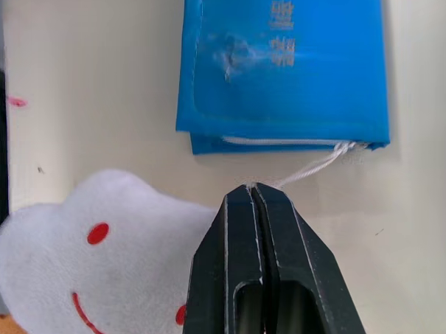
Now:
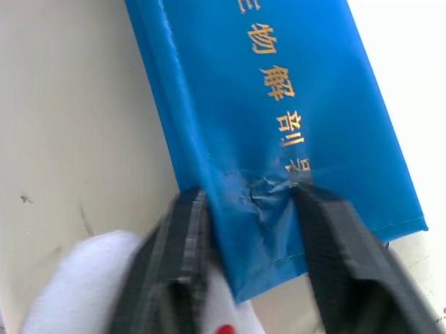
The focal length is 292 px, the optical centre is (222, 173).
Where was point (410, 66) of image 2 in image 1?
[443, 88]
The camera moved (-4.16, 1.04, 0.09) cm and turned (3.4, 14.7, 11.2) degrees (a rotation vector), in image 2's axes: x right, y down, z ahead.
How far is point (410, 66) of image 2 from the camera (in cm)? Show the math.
In image 1: (443, 88)
Lens distortion: small
With the camera's turn undone = (443, 88) rotated by (-3.4, -14.7, -11.2) degrees = (325, 88)
Disparity in x = 325 - 410 = -85 px
Pixels from centre = 325 - 222 = 103 px
Depth = (focal length * move right - pixels from centre * move ahead) / disparity = (292 * (-4.16) - 103 * 0.09) / (-85) = (-1214.72 - 9.27) / (-85) = -1223.99 / (-85) = 14.4 cm
